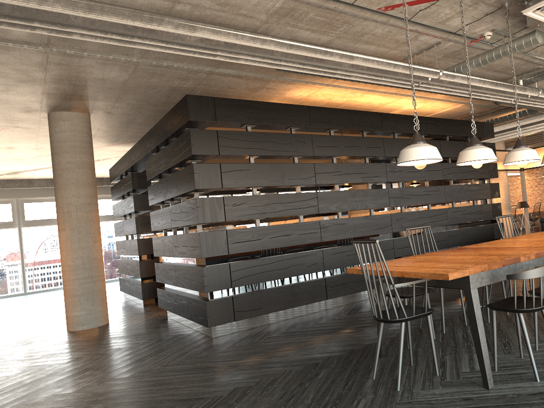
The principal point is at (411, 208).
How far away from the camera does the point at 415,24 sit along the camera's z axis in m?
4.48

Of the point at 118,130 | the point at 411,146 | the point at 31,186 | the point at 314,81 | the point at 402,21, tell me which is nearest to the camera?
the point at 411,146

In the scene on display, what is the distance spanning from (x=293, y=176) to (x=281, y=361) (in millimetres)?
2558

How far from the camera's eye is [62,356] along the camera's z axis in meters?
4.84

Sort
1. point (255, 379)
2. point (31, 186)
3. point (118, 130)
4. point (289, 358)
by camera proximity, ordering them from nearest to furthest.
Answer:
1. point (255, 379)
2. point (289, 358)
3. point (118, 130)
4. point (31, 186)

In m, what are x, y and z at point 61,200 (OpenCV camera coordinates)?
(-4.93, -0.12, 6.23)

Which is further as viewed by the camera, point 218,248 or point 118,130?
point 118,130

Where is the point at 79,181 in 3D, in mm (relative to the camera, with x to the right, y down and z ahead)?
(-4746, -379, 6312)

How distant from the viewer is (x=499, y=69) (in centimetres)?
633

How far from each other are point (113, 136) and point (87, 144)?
1.75m

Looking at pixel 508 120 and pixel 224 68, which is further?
pixel 508 120

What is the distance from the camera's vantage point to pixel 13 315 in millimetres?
8375

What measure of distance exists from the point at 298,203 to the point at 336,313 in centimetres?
149

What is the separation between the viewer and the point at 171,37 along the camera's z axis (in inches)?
134

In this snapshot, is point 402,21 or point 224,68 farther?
point 224,68

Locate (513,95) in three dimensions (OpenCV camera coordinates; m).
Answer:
(1.46, -1.62, 6.36)

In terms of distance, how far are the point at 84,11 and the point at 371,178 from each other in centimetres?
401

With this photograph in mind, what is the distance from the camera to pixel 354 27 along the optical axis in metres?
4.45

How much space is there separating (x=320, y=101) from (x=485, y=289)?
424 cm

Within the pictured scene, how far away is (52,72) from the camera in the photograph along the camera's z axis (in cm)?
483

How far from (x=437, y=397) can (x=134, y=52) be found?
4.45 meters

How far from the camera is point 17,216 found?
12046 millimetres

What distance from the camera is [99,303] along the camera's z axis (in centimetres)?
639
